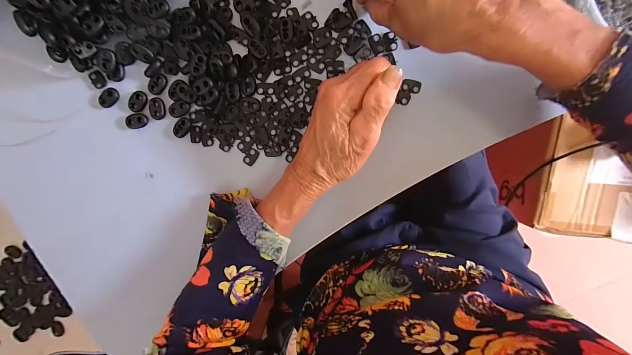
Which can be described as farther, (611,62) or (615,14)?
(615,14)

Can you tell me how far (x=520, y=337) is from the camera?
233 millimetres

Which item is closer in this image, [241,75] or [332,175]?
[332,175]

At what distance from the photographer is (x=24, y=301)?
1.328 ft

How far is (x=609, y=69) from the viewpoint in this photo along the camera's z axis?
0.574 feet

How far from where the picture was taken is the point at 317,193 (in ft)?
0.816

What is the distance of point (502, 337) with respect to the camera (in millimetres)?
238

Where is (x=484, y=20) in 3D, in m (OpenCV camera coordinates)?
(0.109, -0.102, 0.185)

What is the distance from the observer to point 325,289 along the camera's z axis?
1.262 feet

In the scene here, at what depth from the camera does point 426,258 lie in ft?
1.201

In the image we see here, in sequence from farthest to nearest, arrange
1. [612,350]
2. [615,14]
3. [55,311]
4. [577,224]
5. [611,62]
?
[577,224]
[55,311]
[615,14]
[612,350]
[611,62]

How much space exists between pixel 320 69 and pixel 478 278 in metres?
0.288

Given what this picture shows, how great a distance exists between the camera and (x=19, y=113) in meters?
0.299

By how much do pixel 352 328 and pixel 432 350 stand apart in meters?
0.074

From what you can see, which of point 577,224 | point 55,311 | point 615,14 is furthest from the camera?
point 577,224

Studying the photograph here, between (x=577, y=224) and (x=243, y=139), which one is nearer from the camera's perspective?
(x=243, y=139)

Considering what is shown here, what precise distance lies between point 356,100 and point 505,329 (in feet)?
0.791

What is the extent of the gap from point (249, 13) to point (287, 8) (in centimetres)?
3.6

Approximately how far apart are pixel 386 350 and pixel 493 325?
0.364 ft

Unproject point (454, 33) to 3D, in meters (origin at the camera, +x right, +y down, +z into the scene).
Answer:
(0.096, -0.099, 0.196)

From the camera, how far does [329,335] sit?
28.1cm

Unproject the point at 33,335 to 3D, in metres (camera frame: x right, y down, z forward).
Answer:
(-0.409, 0.229, 0.411)

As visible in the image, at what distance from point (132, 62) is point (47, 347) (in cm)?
43.2
